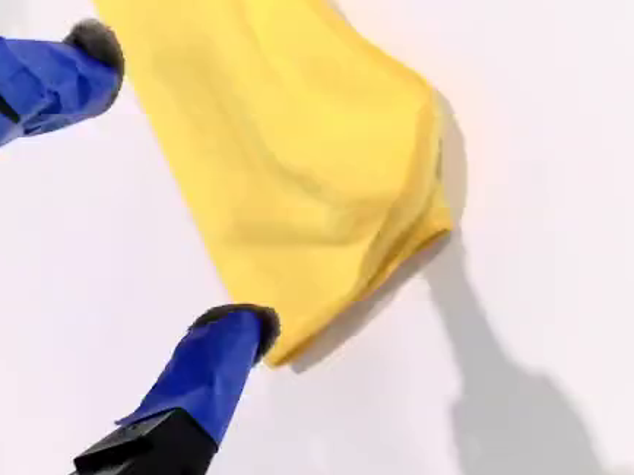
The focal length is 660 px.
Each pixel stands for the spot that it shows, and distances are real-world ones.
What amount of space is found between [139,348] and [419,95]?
17.8 cm

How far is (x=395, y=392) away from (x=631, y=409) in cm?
7.7

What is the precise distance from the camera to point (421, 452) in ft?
0.748

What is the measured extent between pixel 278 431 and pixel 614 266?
0.145 metres

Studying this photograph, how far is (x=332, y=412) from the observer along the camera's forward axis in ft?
0.822

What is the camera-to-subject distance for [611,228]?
7.63 inches

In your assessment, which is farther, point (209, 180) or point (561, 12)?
point (209, 180)

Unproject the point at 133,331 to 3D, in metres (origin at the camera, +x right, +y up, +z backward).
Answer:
(-0.087, -0.044, -0.309)

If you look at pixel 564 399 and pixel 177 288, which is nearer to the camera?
pixel 564 399

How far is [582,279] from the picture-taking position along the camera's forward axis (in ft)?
0.648

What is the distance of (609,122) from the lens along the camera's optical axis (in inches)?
7.55

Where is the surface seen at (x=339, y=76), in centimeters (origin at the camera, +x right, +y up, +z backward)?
(0.8, 5.7, -23.7)

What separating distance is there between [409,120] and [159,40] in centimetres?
13.7

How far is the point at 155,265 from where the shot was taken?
0.297 m

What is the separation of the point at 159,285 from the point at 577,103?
0.188 m

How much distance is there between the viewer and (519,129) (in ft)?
0.682

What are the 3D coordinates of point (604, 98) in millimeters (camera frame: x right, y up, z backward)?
(82, 39, -191)

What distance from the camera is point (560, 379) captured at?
200 millimetres

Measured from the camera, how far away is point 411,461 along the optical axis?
0.756 feet
